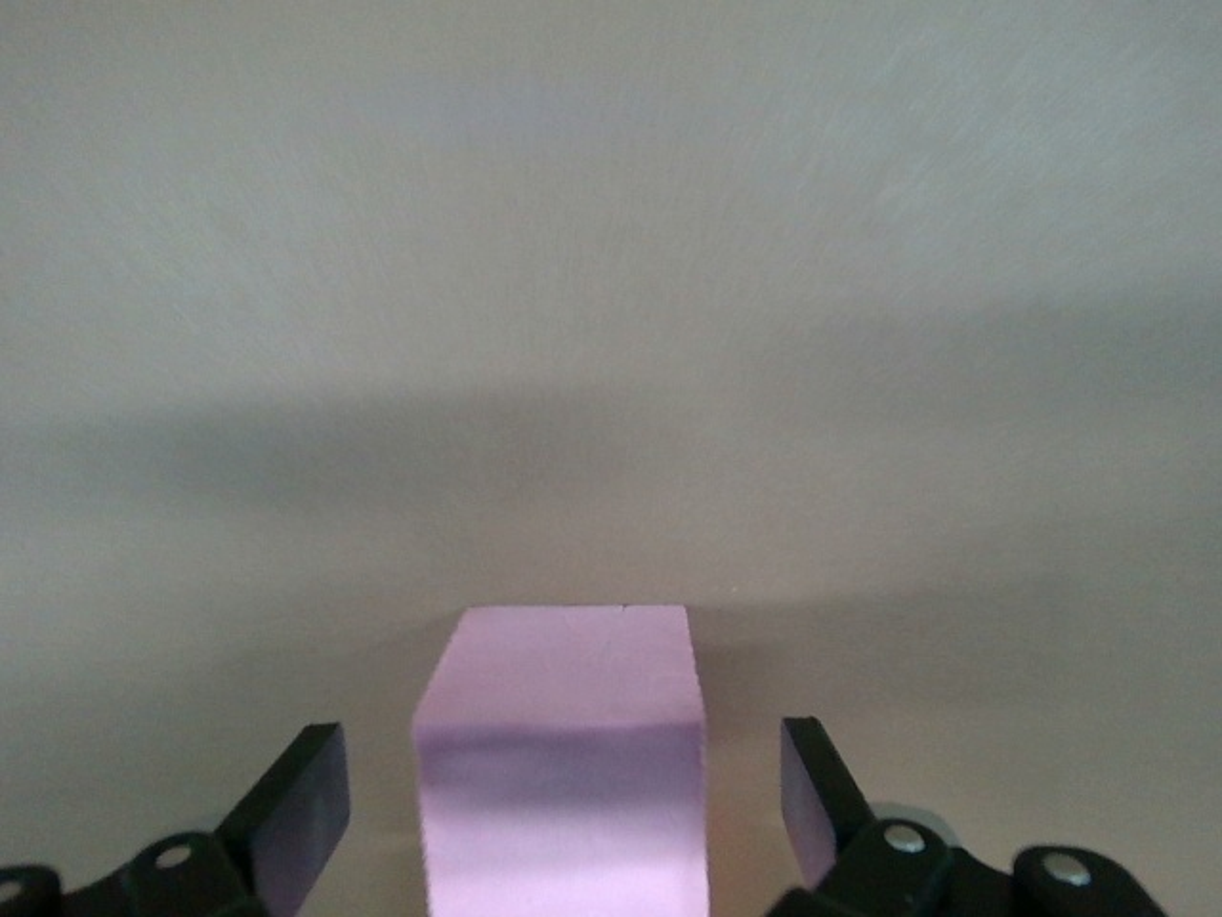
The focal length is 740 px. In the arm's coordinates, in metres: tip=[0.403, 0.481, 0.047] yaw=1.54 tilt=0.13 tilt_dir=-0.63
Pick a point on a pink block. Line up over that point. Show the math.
Pink block: at (558, 726)
Where the gripper would land: (566, 730)
Offset right in the image ≈ 0.001 m
Offset up in the image ≈ 0.010 m
Image right, in the arm's axes = (cos(yaw), sin(yaw)) = (cos(1.54), sin(1.54)) = (0.031, 1.000)
Image up, in the arm's axes = (-sin(yaw), cos(yaw)) = (-1.000, 0.031)
Move = offset right × image right + offset up × image up = 0.001 × (0.031, 1.000) + 0.010 × (-1.000, 0.031) = (-0.010, 0.001) m
New position = tip + move = (0.403, 0.481) + (-0.010, 0.001) = (0.393, 0.482) m
Distance to move = √((-0.010)² + 0.001²) = 0.010 m
Lined up to begin with (within 0.02 m)? 0.010 < 0.02, so yes
